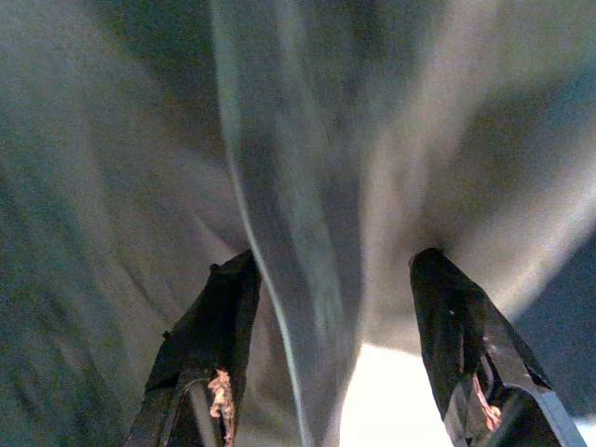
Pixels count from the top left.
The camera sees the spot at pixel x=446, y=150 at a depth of 83 millimeters.
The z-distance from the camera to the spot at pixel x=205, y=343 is 69 millimeters.
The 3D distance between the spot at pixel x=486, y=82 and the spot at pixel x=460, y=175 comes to 22 millimeters.
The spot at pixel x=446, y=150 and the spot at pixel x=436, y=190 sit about 11 millimeters from each other.
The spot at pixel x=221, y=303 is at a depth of 77 millimeters.
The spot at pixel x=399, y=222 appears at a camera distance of 95 millimeters.
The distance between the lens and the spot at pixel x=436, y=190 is 90 millimeters.
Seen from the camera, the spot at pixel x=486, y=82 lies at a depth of 73 millimeters.
